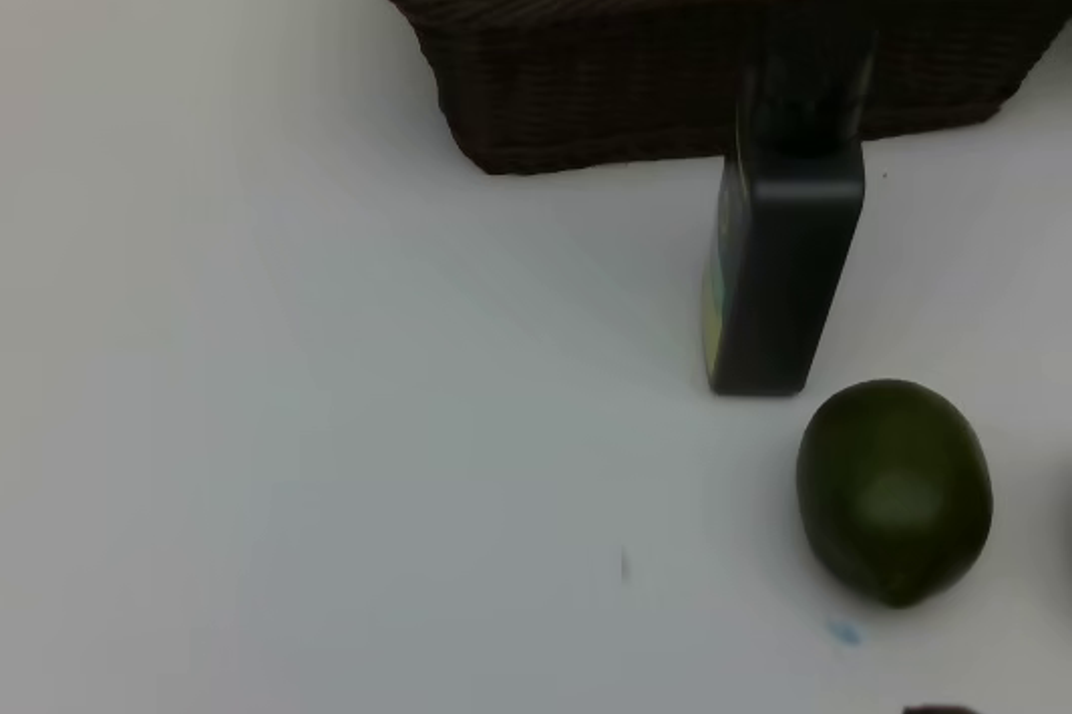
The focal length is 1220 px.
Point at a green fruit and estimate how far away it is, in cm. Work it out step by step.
Location: (891, 473)
Edge pixels: (867, 382), (921, 601)
Size in the image = √((921 − 867)² + (601 − 382)²) = 226 px
True size ≈ 7.3 cm
Depth = focal length × true size ÷ size in the image = 1220 × 7.3 ÷ 226 = 39.4 cm
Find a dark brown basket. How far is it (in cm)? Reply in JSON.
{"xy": [570, 67], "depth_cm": 46.1}
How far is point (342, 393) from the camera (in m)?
0.455
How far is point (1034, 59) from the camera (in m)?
0.485
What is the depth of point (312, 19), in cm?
58.3
